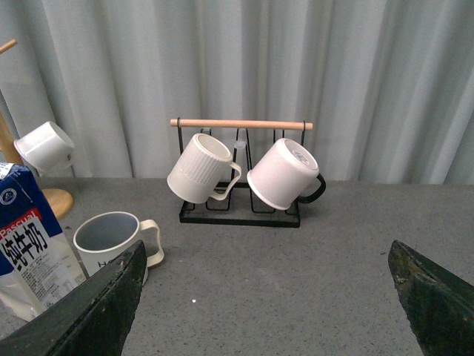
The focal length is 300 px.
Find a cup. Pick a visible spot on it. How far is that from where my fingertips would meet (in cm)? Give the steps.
Where the fingertips would meet: pixel (260, 247), depth ~ 10.0 cm
Cup: pixel (203, 163), depth ~ 47.2 cm
Forward = object depth - fingertip depth = 47.2 - 10.0 = 37.2 cm
Right of the fingertips ~ -6.2 cm
Down from the fingertips ~ -5.1 cm
Straight-line distance = sqrt(forward**2 + right**2 + down**2) = sqrt(37.2**2 + (-6.2)**2 + (-5.1)**2) = 38.1 cm
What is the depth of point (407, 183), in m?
0.706
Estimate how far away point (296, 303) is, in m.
0.404
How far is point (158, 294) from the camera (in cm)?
41.6
